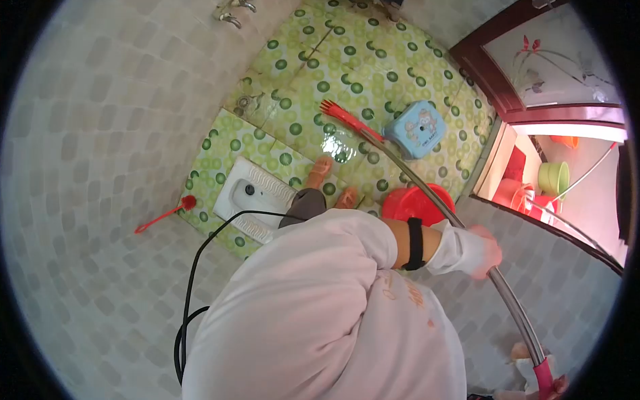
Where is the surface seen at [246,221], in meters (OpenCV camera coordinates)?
(-0.477, 0.140, 1.288)

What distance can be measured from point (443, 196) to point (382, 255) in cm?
80.3

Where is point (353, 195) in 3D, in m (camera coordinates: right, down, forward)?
(0.193, -0.024, 1.197)

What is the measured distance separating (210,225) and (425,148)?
1.426m

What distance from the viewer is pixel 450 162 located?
3.773 feet

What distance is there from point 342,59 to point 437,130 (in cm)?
69.3

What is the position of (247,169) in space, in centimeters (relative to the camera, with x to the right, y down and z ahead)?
(-44.0, -18.5, 120.2)

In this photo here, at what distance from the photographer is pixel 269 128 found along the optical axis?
3.772 feet

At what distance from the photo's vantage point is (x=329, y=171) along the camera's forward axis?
116.0 cm

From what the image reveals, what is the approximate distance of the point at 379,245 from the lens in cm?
24.9

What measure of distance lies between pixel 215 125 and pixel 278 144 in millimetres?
442

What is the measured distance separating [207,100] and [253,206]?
29.45 inches

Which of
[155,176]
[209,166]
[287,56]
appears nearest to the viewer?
[155,176]

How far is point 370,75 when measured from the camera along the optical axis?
1.057 metres

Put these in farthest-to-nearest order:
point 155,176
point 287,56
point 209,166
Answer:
1. point 209,166
2. point 287,56
3. point 155,176

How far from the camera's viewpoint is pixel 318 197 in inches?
30.12

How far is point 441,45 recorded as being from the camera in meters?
0.927

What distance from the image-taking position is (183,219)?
124.9 centimetres

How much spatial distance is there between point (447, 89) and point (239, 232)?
1714mm

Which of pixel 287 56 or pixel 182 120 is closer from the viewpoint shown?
pixel 182 120

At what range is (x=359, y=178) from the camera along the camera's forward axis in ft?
3.929

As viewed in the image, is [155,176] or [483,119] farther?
[483,119]

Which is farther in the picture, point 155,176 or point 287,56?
point 287,56
